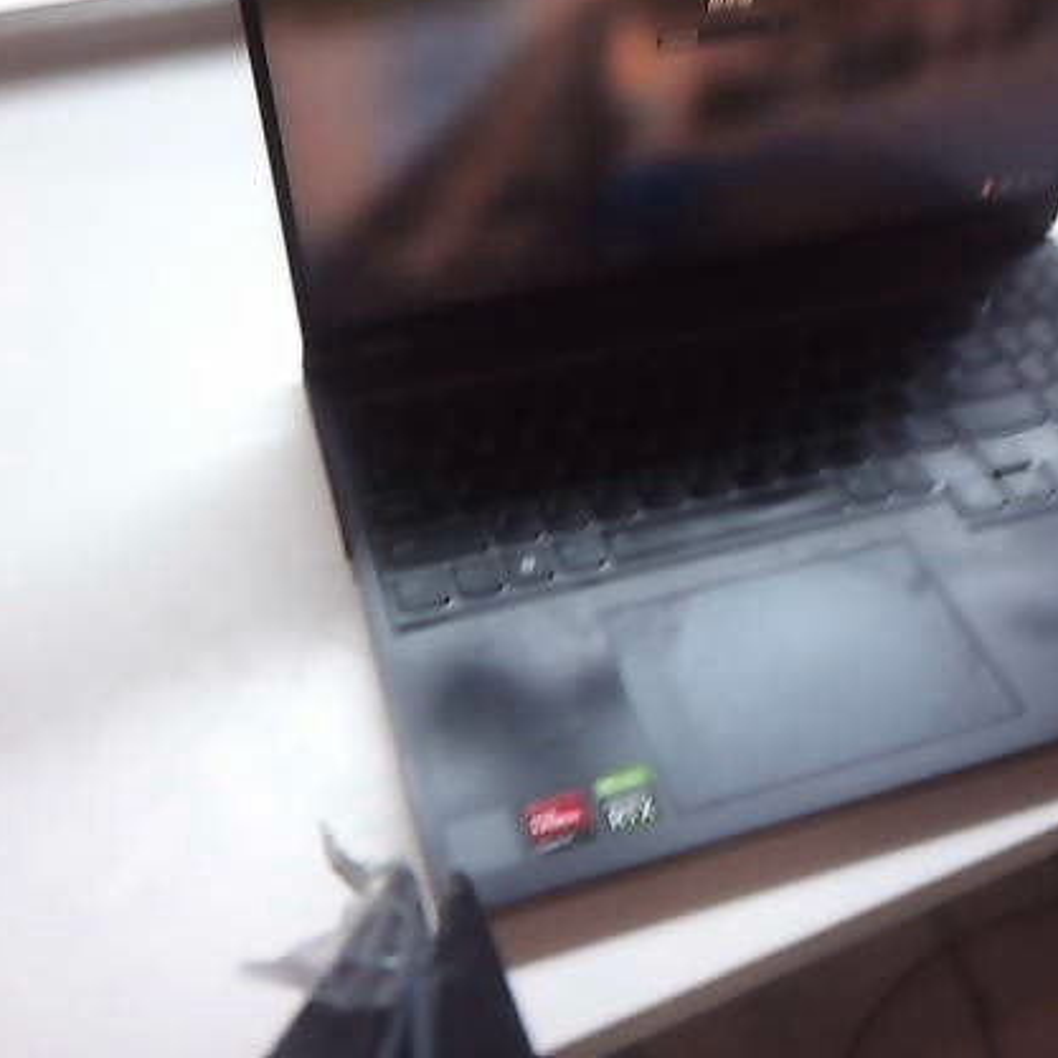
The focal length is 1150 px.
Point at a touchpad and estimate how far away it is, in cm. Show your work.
Location: (823, 666)
Edge pixels: (637, 714), (962, 625)
Apparent size = sqrt((962 - 637)^2 + (714 - 625)^2) = 337 px
Actual size ≈ 11.9 cm
Depth = focal length * actual size / apparent size = 1150 * 11.9 / 337 = 40.6 cm
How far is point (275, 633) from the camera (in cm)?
41.4
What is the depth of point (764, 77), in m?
0.457
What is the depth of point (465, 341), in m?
0.493
